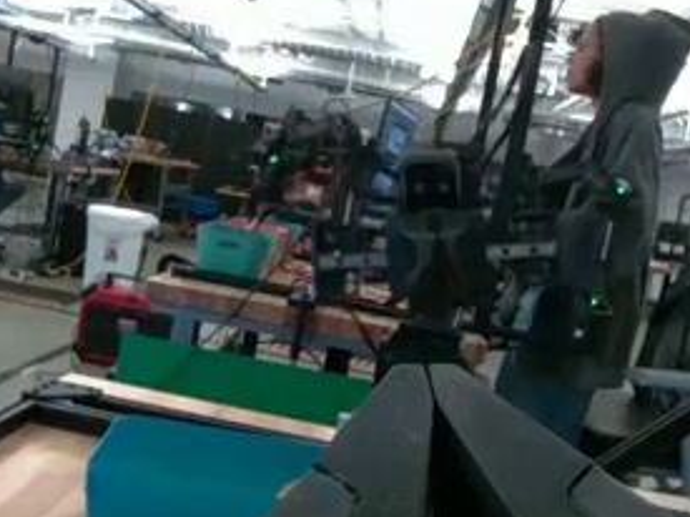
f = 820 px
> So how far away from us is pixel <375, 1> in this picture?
About 5.48 meters
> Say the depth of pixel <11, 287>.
About 5.38 meters
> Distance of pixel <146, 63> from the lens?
About 5.67 meters
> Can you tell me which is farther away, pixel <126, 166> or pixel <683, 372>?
Pixel <126, 166>
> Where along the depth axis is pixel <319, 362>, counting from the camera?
About 1.84 meters
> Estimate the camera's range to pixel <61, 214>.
About 5.72 meters
